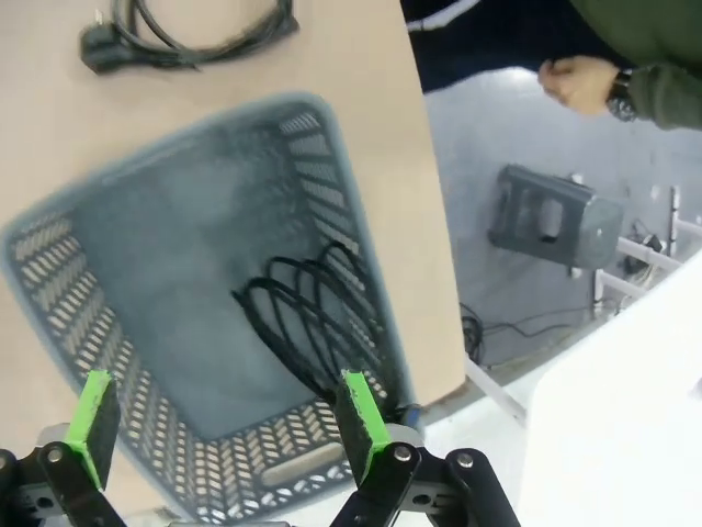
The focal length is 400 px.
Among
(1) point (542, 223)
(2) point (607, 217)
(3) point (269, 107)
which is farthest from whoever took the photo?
(1) point (542, 223)

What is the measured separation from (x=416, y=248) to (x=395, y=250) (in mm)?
22

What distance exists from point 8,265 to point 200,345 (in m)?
0.21

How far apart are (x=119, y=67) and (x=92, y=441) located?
0.977 feet

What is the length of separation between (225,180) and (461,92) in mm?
1152

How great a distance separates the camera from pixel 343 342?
15.80 inches

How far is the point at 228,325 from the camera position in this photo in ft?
1.21

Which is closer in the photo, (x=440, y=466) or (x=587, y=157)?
(x=440, y=466)

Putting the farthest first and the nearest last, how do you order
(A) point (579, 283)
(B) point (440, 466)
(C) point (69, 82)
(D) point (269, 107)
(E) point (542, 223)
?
(A) point (579, 283) > (E) point (542, 223) > (C) point (69, 82) > (D) point (269, 107) > (B) point (440, 466)

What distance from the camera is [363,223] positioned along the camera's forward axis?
0.26m

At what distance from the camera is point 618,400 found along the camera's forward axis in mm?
715

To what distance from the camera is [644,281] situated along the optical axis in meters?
1.79

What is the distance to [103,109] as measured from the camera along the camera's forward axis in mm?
266

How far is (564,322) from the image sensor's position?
1722 millimetres

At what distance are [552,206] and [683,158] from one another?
1.22 meters

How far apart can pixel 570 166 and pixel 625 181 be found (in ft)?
1.37

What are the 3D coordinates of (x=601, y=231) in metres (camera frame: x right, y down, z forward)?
(0.852, -0.136, 1.164)

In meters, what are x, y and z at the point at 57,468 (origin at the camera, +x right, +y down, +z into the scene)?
(-0.072, 0.048, 0.069)

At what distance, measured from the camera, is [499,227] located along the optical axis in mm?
1445

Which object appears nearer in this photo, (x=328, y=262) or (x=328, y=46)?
(x=328, y=46)

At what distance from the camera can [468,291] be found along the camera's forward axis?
150.6 centimetres

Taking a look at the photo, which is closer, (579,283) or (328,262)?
(328,262)

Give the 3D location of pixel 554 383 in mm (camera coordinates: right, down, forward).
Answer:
(353, 196, 610)
